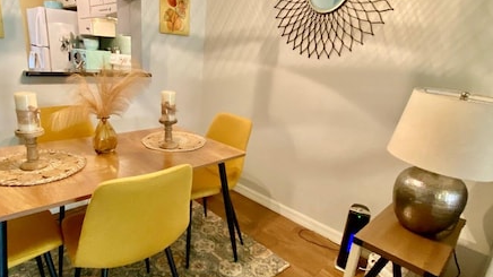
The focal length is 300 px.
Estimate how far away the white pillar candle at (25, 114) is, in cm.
117.6
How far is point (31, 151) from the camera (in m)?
1.279
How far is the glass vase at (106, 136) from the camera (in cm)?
152.0
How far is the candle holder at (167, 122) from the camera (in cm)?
164.4
